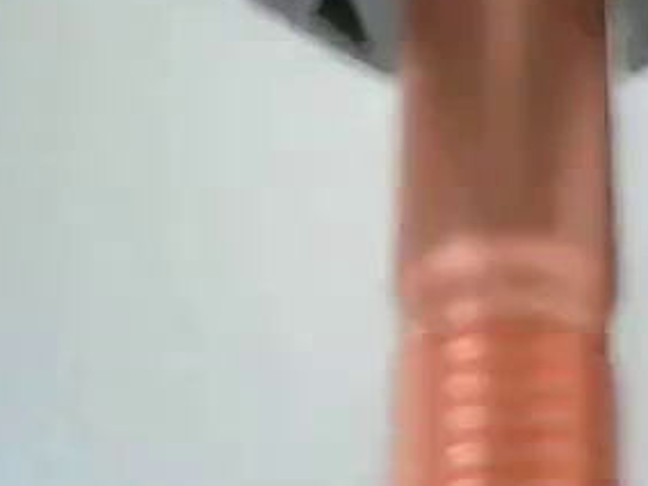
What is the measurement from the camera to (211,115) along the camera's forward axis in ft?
0.447

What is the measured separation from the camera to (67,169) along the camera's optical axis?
13.9 centimetres

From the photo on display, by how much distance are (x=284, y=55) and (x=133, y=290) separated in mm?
42

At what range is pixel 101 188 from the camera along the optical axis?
0.463 feet

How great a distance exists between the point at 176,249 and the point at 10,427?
0.044 meters

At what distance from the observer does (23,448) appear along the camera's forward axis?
165 millimetres

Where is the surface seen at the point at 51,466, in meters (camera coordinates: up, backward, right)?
(-0.037, -0.168, -0.045)

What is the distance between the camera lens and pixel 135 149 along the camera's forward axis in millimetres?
138

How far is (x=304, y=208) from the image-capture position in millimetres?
144

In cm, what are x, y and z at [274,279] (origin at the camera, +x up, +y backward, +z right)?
(-0.5, -15.1, -0.7)

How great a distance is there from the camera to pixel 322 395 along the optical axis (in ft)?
0.533

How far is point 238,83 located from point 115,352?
0.048 m

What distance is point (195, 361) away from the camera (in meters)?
0.158

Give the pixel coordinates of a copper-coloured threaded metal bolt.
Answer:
(507, 468)
